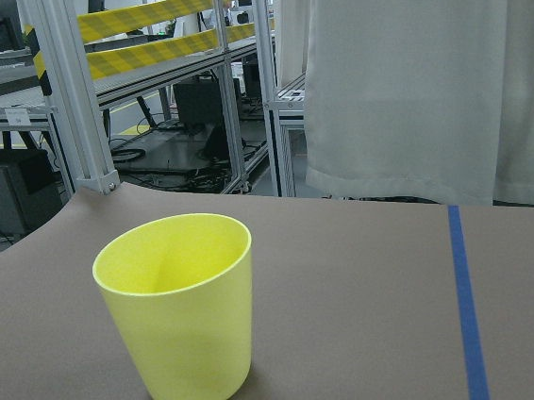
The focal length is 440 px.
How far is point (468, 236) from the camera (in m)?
0.385
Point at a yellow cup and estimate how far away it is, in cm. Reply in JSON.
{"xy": [173, 277], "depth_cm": 26.1}
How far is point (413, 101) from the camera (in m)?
0.952
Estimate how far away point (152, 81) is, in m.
1.600
